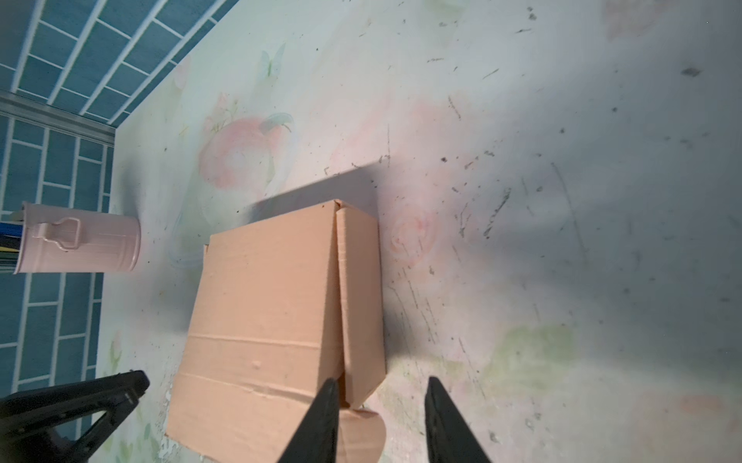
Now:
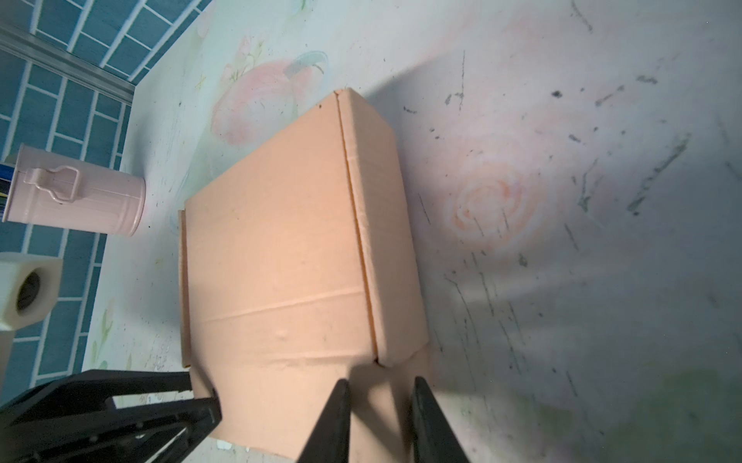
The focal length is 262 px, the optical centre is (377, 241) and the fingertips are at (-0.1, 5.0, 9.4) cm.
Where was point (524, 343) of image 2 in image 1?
[435, 324]
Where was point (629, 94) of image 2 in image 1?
[481, 162]
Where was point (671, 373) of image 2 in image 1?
[508, 331]
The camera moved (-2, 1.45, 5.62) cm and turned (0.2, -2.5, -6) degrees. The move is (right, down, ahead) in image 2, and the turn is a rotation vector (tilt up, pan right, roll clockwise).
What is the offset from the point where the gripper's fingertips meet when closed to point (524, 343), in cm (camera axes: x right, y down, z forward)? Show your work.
In image 1: (435, 324)
Lens distortion: small
Corrected for the turn = (435, 324) rotated by (-0.2, 2.5, 6) degrees = (438, 332)
Shift in x = 438 - 524 = -86 px
Pixels from centre = 438 - 377 = 61 px
Depth = (focal length · move right - pixels from centre · move ahead) / shift = (262 · (-2) - 61 · 5.62) / (-86) = (-524 - 342.82) / (-86) = -866.82 / (-86) = 10.1 cm
Right of the camera ≈ 5.7 cm
Down from the camera ≈ 3.7 cm
From the fingertips = (right, down, depth) - fingertips = (5.7, 3.7, 10.1) - (-0.1, 5.0, 9.4) = (5.8, -1.3, 0.7) cm
Between the fingers? no
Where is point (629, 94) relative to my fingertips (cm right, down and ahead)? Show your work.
In image 1: (481, 162)
Lens distortion: small
Corrected for the turn = (481, 162) rotated by (-0.2, 2.5, 6) degrees = (502, 174)
Shift in x = 502 - 629 = -127 px
Pixels from centre = 502 - 377 = 125 px
Depth = (focal length · move right - pixels from centre · move ahead) / shift = (262 · (-2) - 125 · 5.62) / (-127) = (-524 - 702.5) / (-127) = -1226.5 / (-127) = 9.7 cm
Right of the camera ≈ 9.3 cm
Down from the camera ≈ -5.2 cm
From the fingertips = (right, down, depth) - fingertips = (9.3, -5.2, 9.7) - (-0.1, 5.0, 9.4) = (9.4, -10.2, 0.3) cm
Between the fingers? no
